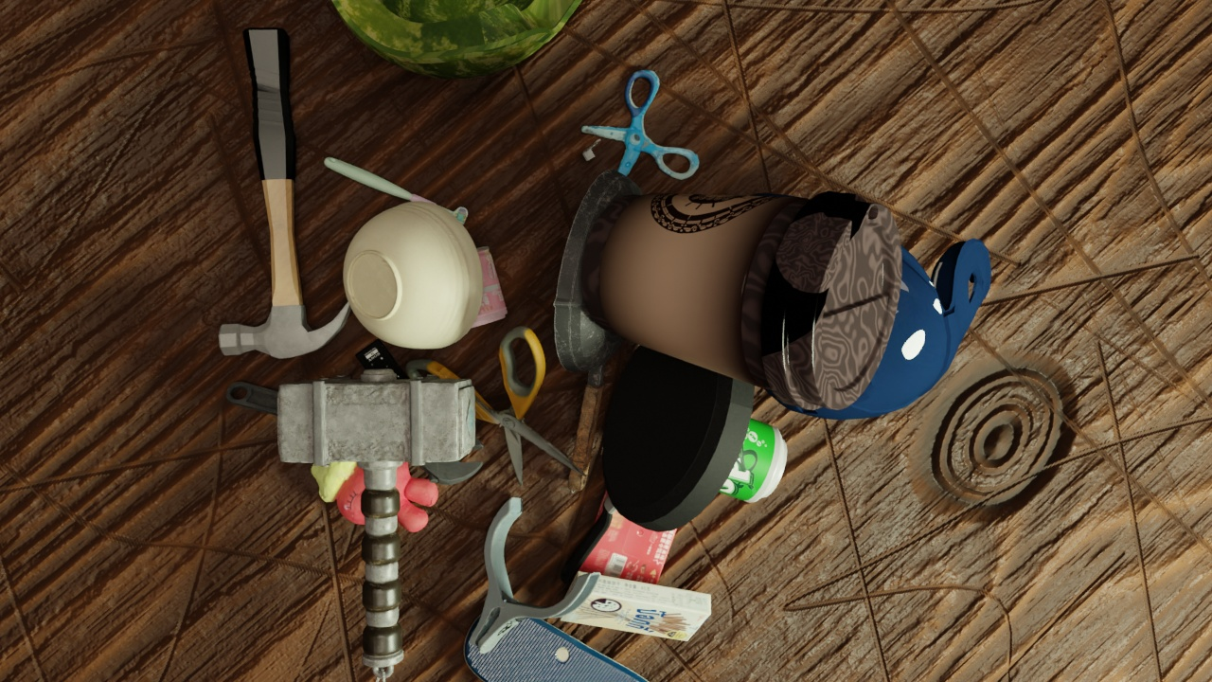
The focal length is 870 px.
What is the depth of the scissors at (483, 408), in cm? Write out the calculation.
Edge pixels: (529, 329), (579, 477)
Real span parallel to the image plane ≈ 16.0 cm
Span in the image = √((579 − 529)² + (477 − 329)²) = 156 px
Depth = focal length × real span / span in the image = 870 × 16.0 / 156 = 89.2 cm
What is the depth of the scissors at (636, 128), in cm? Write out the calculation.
Edge pixels: (624, 88), (697, 170)
Real span parallel to the image plane ≈ 11.9 cm
Span in the image = √((697 − 624)² + (170 − 88)²) = 110 px
Depth = focal length × real span / span in the image = 870 × 11.9 / 110 = 94.1 cm
